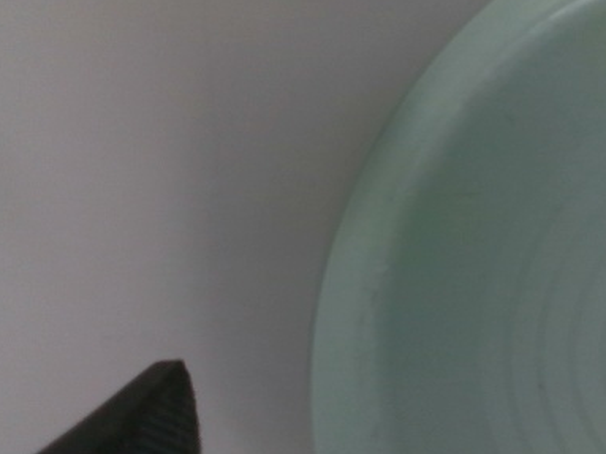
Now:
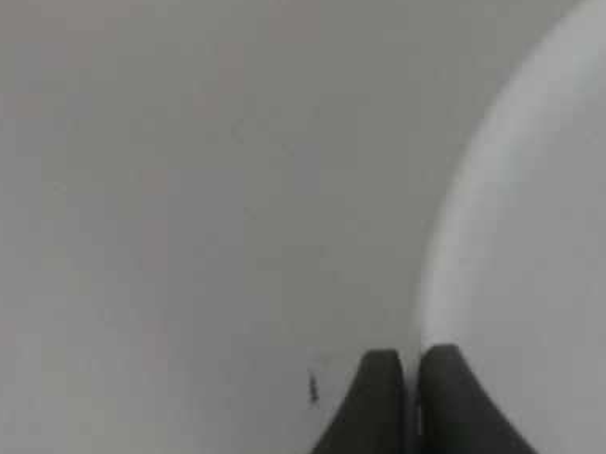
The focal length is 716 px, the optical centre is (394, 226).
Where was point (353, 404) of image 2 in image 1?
on the gripper
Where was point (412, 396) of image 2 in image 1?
on the gripper
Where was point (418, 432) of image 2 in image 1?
on the gripper
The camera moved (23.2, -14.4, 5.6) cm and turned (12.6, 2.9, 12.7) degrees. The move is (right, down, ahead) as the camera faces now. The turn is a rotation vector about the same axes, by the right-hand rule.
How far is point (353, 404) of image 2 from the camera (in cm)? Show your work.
Match in image 1: it moves with the camera, so can't triangulate
Depth by eye ≈ 9.8 cm
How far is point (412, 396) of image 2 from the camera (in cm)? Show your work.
Match in image 1: it moves with the camera, so can't triangulate
Depth by eye ≈ 13.6 cm
